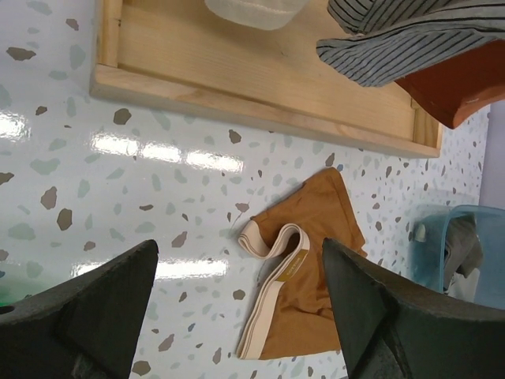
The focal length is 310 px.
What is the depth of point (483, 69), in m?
0.221
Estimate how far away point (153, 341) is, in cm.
34.1
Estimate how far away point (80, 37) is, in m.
0.282
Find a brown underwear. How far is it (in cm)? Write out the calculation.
Pixel: (292, 323)
Opposite edges: (301, 354), (303, 184)
Apparent size = √((303 - 301)² + (354 - 184)²) = 170 px
Physical size ≈ 26.0 cm
Depth = focal length · physical size / apparent size = 310 · 26.0 / 170 = 47.4 cm
